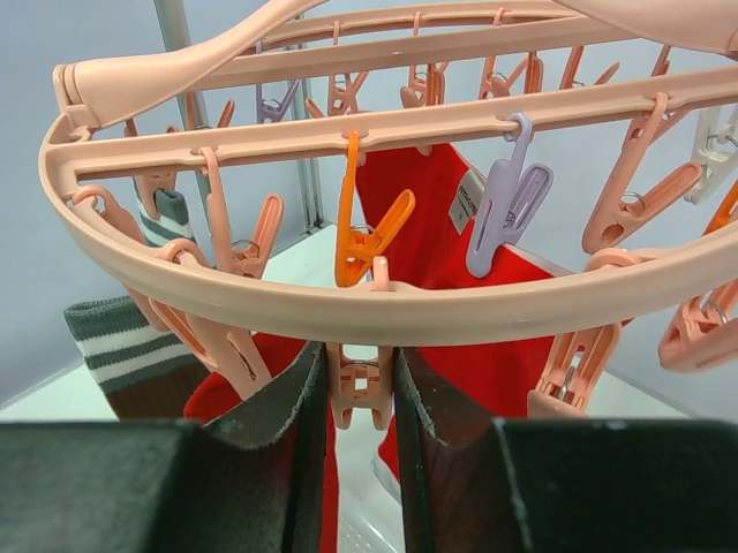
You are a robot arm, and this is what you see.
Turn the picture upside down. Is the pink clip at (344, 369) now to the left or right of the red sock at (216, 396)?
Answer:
left
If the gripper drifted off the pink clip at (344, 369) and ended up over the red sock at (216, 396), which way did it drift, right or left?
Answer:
left
